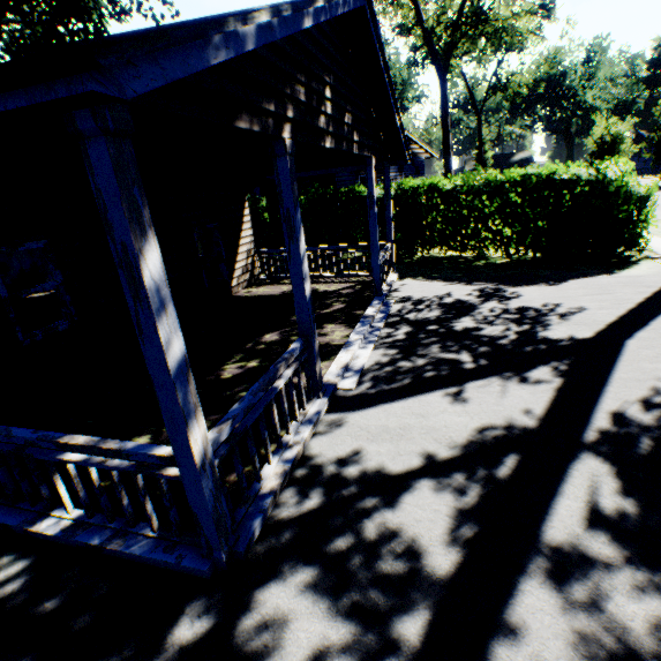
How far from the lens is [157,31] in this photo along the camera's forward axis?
1.58m

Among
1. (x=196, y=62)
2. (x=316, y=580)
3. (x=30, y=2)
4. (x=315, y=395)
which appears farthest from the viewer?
(x=30, y=2)

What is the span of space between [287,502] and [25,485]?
266cm

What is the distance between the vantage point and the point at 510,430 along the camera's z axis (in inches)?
179

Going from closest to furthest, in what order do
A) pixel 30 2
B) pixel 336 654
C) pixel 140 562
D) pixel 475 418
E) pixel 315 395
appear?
pixel 336 654
pixel 140 562
pixel 475 418
pixel 315 395
pixel 30 2

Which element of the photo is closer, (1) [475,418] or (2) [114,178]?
(2) [114,178]

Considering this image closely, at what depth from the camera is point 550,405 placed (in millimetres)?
4908

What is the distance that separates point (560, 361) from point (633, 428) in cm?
176

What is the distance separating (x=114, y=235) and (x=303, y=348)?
3.12 metres

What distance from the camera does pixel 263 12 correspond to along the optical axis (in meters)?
2.43

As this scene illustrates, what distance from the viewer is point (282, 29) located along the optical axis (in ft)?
9.46

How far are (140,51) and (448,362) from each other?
585 centimetres

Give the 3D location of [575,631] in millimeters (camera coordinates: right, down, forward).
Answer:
(1690, 2072, 2572)

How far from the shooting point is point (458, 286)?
10.5 meters

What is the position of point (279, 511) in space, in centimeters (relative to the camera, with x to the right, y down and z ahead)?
(-51, 184, 384)

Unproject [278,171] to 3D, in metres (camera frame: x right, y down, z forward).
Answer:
(-0.61, -1.89, 4.32)

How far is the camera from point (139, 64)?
5.25 ft

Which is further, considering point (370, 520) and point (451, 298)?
point (451, 298)

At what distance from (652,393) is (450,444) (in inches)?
117

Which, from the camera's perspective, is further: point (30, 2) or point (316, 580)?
point (30, 2)

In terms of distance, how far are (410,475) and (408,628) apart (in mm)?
1483

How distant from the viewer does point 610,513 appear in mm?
3346

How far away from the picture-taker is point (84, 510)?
3713mm
